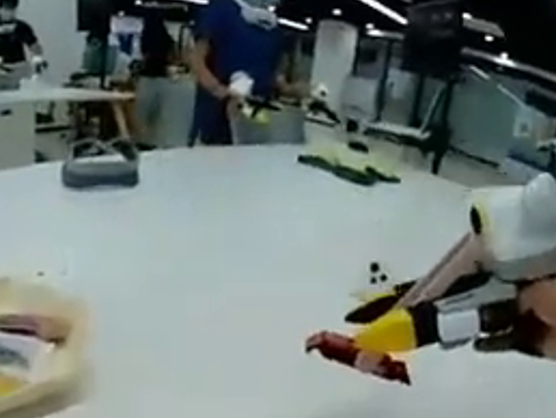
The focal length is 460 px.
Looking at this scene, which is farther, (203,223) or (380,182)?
(380,182)

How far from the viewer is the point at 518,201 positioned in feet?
1.02

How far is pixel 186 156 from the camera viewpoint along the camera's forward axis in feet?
4.29

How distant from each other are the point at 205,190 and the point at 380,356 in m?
0.72

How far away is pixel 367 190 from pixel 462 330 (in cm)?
100.2

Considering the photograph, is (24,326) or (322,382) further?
(322,382)

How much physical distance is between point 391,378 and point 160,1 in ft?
20.82

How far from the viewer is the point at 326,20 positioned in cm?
585.8

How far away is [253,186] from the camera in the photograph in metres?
1.10

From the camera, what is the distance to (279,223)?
86.9cm

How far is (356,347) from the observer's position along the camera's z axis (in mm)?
333

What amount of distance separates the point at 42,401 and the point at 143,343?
0.428 ft

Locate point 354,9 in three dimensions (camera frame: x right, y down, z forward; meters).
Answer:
(1.138, -2.705, 5.742)

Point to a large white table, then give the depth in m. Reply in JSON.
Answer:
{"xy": [182, 272], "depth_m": 0.601}

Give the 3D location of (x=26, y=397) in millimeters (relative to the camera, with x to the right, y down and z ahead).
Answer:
(-196, 146, 298)

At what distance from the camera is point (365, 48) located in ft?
19.08

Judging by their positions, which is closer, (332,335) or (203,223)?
(332,335)

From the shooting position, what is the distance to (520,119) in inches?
205.89
